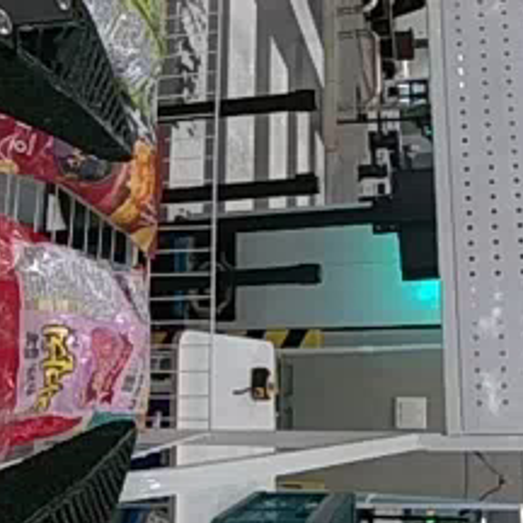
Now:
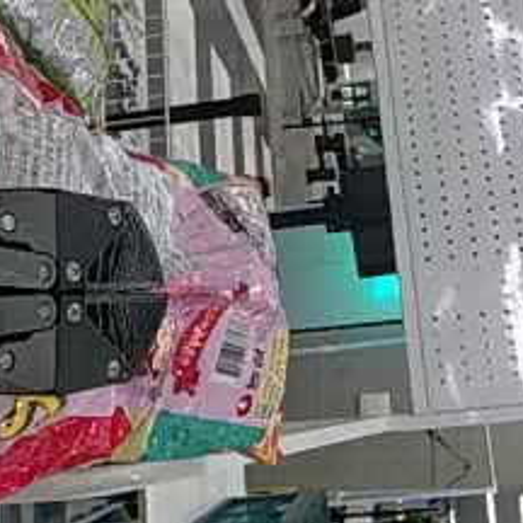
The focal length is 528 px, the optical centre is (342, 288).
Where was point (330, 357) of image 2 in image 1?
[368, 357]
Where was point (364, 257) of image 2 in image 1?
[409, 260]
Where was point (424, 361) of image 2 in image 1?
[461, 381]
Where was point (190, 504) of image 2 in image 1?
[219, 496]
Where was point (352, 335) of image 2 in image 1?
[392, 337]
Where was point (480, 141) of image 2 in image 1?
out of view
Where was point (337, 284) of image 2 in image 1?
[379, 285]
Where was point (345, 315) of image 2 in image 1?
[386, 317]
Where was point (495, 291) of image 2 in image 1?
out of view
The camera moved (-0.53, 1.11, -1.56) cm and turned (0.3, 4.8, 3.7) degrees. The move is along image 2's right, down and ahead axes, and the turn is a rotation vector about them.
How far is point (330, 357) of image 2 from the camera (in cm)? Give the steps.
In image 1: (368, 357)
Lens distortion: small
With the camera's turn undone = (368, 357) rotated by (-0.3, -4.8, -3.7) degrees = (328, 359)
Disparity in x = 328 - 330 = -2 px, too small to triangulate
Estimated depth ≈ 219.4 cm
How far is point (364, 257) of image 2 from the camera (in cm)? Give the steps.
In image 1: (409, 260)
Lens distortion: small
With the camera's turn undone = (409, 260) rotated by (-0.3, -4.8, -3.7) degrees = (363, 260)
Disparity in y = 260 - 257 = 3 px, too small to triangulate
Estimated depth ≈ 157.1 cm
